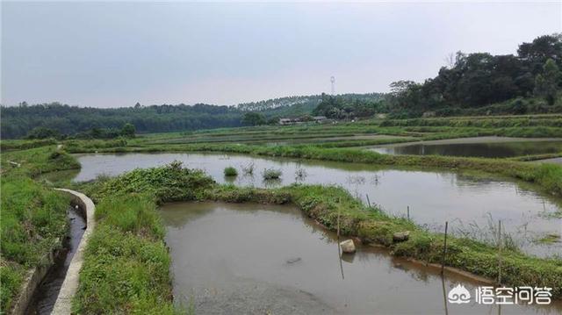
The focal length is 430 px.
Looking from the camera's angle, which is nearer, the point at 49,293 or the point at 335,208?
the point at 49,293

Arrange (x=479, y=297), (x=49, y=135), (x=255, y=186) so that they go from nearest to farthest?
(x=479, y=297) < (x=255, y=186) < (x=49, y=135)

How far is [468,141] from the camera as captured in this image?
28547 millimetres

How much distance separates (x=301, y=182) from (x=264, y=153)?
1155 cm

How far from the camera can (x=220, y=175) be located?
2109cm

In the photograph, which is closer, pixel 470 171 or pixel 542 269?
pixel 542 269

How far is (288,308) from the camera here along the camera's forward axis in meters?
6.86

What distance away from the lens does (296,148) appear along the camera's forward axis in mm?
27359

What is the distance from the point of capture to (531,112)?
39531 millimetres

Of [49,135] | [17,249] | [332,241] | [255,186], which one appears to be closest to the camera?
[17,249]

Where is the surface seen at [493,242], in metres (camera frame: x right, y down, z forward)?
(4.15, 1.67, 8.41)

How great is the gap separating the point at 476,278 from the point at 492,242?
137cm

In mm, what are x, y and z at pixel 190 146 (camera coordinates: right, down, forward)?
(-7867, -988, 37219)

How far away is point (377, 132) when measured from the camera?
137ft

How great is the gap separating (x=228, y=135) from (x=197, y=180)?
38248 mm

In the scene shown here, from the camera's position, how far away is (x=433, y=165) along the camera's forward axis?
1938cm

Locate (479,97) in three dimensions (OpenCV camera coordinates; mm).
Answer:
(23837, -7156, 51531)

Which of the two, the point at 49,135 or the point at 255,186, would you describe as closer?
the point at 255,186

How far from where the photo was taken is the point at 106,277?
6.60 m

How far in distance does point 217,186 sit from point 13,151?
30396 millimetres

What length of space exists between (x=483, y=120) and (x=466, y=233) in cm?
3216

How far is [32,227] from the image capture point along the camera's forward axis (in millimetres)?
10156

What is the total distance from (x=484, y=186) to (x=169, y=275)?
1113cm
